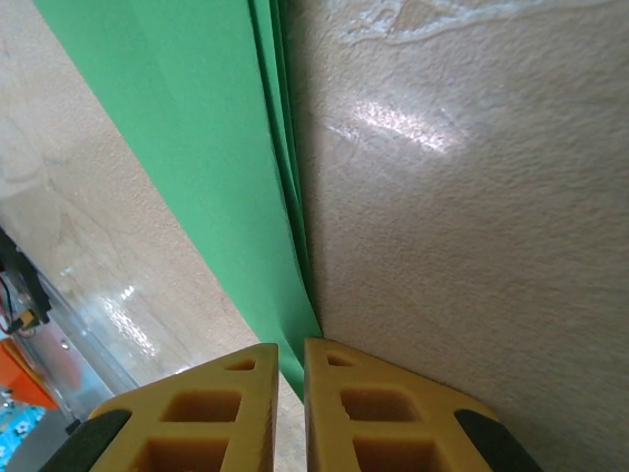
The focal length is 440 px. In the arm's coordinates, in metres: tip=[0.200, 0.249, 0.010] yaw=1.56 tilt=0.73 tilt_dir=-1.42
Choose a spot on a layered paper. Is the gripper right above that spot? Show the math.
Layered paper: at (182, 105)
Going straight down, the gripper lands at: (299, 354)
Gap right in the picture: about -0.029 m
Gap up in the picture: about 0.050 m
Picture right, in the arm's axes = (cos(yaw), sin(yaw)) = (cos(1.56), sin(1.56)) = (0.011, 1.000)
Picture up, in the arm's axes = (-sin(yaw), cos(yaw)) = (-1.000, 0.011)
Move = gap right * picture right + gap up * picture up = -0.029 * (0.011, 1.000) + 0.050 * (-1.000, 0.011) = (-0.050, -0.028) m
Target = tip + move = (0.200, 0.249) + (-0.050, -0.028) = (0.150, 0.221) m
Distance to move = sqrt((-0.050)^2 + (-0.028)^2) = 0.057 m
Lined up (within 0.02 m)? 0.057 >= 0.02, so no
